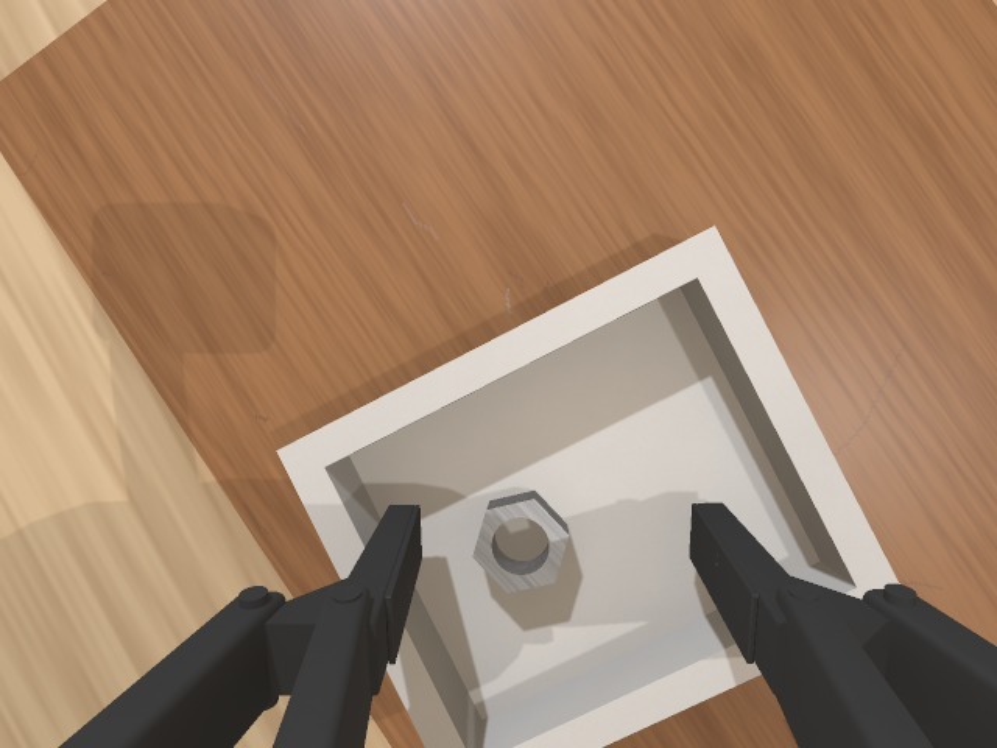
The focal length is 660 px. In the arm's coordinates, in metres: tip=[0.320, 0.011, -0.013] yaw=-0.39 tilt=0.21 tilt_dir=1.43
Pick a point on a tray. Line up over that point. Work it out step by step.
Tray: at (616, 490)
Spot straight below the gripper: (554, 520)
Error right in the picture: about 0.014 m
Error up in the picture: about 0.008 m
Picture right, in the arm's axes = (cos(yaw), sin(yaw)) = (cos(-0.39), sin(-0.39)) = (0.925, -0.380)
Picture up, in the arm's axes = (-sin(yaw), cos(yaw)) = (0.380, 0.925)
Move = error right * picture right + error up * picture up = 0.014 * (0.925, -0.380) + 0.008 * (0.380, 0.925) = (0.016, 0.002) m
Target = tip + move = (0.320, 0.011) + (0.016, 0.002) = (0.336, 0.013) m
Length of the move = sqrt(0.016^2 + 0.002^2) = 0.016 m
Lined up before moving (within 0.02 m)? 0.016 < 0.02, so yes
